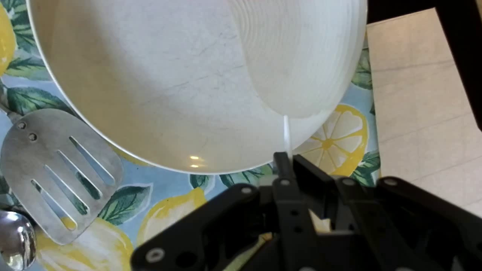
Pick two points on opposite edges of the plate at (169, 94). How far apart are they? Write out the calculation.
Physical span ~ 20.0 cm
Edges: (58, 87), (347, 87)
Span in pixels = 347 - 58 = 289 px
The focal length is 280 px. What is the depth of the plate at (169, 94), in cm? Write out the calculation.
Distance = focal length * physical span / span in pixels = 280 * 20.0 / 289 = 19.4 cm
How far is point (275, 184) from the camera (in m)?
0.13
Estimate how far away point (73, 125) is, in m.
0.20
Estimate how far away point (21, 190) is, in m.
0.20
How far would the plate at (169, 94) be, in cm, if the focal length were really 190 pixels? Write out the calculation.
Distance = focal length * physical span / span in pixels = 190 * 20.0 / 289 = 13.1 cm
